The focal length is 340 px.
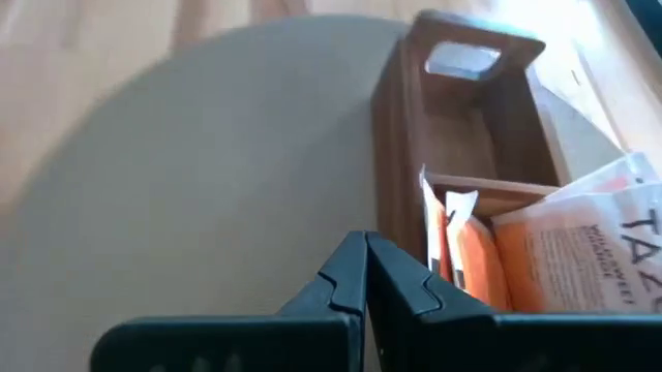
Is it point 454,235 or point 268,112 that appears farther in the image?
point 268,112

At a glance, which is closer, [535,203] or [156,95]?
[535,203]

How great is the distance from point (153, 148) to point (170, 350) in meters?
0.160

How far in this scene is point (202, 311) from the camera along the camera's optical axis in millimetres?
143

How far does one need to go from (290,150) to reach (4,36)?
0.165 metres

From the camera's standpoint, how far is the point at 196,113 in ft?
0.602

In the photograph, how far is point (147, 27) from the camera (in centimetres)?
20.2

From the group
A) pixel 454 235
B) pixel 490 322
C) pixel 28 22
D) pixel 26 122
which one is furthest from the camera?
pixel 28 22

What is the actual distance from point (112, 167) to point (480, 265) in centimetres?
17.6

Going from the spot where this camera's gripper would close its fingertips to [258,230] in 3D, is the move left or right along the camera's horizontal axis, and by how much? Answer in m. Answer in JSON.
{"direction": "left", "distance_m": 0.048}

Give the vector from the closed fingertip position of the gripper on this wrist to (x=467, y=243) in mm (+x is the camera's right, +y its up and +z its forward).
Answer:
(43, -5, 27)

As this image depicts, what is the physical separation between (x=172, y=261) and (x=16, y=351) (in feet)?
0.197

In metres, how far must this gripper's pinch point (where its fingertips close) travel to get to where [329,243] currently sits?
0.061

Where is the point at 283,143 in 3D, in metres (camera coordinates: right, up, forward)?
(-0.029, 0.024, 0.187)

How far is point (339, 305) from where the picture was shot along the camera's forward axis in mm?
61

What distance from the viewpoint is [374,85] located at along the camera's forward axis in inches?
8.61

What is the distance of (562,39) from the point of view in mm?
287

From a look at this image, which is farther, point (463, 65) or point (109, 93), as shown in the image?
point (463, 65)

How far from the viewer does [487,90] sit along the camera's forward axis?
205 millimetres

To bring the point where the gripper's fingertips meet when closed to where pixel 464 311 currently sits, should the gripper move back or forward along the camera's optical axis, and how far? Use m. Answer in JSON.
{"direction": "back", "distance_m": 0.050}

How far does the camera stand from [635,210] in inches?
4.42

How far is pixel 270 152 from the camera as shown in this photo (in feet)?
0.599

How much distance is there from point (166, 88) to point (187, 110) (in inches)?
0.75

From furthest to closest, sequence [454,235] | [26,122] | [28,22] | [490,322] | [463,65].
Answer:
[463,65] > [28,22] > [26,122] > [454,235] > [490,322]

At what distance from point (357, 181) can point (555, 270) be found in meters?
0.099

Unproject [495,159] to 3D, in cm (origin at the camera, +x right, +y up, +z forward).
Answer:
(9.7, 1.6, 20.1)

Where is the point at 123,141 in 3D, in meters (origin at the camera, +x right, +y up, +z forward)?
(-0.108, 0.023, 0.169)
